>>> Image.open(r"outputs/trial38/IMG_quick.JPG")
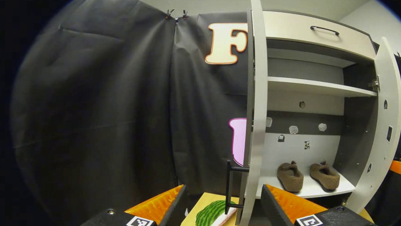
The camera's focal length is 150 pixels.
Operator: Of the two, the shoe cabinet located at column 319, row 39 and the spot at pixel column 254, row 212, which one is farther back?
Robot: the spot at pixel column 254, row 212
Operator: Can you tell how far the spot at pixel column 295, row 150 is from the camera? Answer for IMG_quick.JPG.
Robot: around 57.5 centimeters
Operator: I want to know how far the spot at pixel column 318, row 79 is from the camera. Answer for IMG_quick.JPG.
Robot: around 51.8 centimeters
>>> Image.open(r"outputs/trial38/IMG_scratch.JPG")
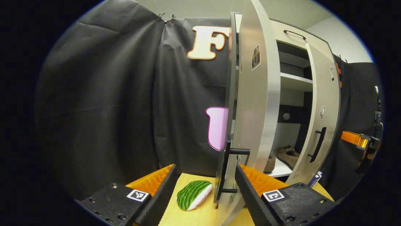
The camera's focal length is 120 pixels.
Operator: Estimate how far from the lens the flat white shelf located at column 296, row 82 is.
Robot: around 35.6 centimeters
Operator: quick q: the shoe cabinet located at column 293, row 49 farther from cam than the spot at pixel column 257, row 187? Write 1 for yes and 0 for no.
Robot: 1
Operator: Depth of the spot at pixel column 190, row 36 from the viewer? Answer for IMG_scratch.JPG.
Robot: around 60.6 centimeters
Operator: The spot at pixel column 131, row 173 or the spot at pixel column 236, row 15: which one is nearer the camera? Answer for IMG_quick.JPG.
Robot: the spot at pixel column 131, row 173
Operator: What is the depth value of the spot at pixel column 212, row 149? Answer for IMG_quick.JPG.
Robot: around 74.0 centimeters
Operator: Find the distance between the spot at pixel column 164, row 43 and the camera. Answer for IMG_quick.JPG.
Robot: around 69.5 centimeters
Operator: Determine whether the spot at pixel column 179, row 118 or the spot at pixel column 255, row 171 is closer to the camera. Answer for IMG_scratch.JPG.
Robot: the spot at pixel column 255, row 171
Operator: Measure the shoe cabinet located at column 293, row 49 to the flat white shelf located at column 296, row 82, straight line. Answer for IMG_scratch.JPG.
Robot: around 16.4 centimeters
